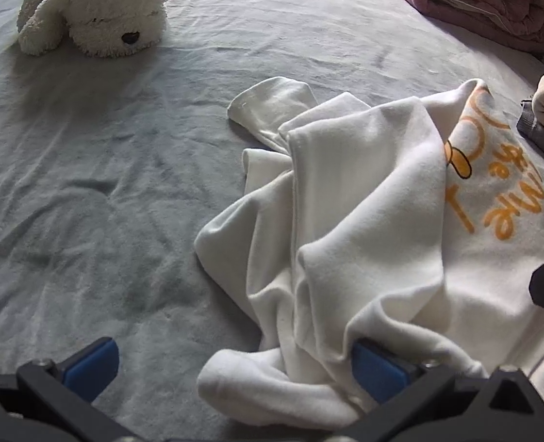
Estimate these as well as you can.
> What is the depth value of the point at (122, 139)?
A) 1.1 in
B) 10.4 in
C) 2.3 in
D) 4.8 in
B
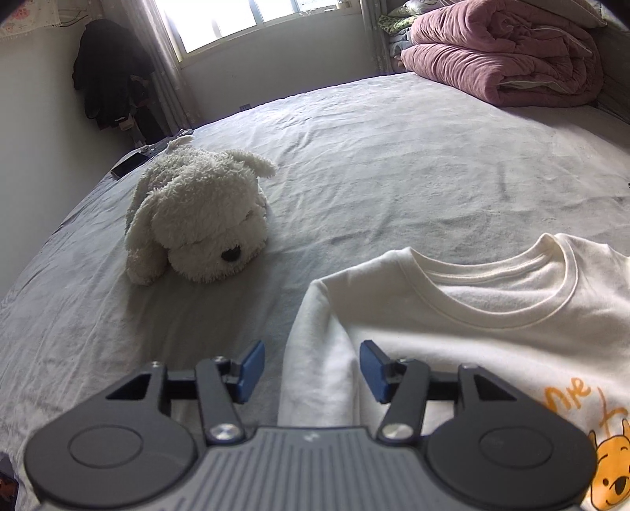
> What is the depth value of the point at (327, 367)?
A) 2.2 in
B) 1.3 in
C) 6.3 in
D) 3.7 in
C
